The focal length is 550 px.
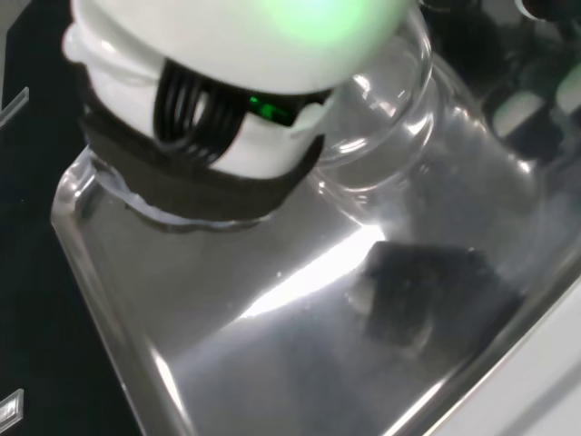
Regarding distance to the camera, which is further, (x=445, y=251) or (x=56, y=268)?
(x=56, y=268)

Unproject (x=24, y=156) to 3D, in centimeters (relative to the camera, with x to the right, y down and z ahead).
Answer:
(-20.8, -4.8, 43.3)

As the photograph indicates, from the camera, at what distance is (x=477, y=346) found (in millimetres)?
111

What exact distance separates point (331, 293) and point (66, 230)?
4.76 inches

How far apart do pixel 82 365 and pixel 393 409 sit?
0.212 metres

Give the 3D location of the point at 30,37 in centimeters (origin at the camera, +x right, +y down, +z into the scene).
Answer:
(-24.7, -17.1, 52.6)

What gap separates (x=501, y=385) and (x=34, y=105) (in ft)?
1.475

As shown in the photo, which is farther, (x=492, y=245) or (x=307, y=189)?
(x=307, y=189)

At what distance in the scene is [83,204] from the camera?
215mm

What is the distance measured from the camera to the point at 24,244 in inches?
14.89

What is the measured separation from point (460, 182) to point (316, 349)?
5.1 centimetres

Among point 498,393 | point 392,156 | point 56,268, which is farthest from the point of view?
point 56,268

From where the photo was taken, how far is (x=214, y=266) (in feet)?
0.529

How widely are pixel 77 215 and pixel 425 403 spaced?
0.155 m

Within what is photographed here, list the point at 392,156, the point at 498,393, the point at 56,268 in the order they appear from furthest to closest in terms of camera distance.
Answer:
the point at 56,268 → the point at 392,156 → the point at 498,393

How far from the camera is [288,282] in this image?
0.143m

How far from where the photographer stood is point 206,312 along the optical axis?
0.156m

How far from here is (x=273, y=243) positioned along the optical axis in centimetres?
15.2

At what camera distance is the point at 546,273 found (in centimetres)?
10.9

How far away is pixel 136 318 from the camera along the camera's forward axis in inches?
6.76

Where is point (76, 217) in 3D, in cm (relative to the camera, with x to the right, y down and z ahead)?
(-8.3, -0.1, 21.4)

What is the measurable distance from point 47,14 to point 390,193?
0.494m

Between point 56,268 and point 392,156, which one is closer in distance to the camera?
point 392,156
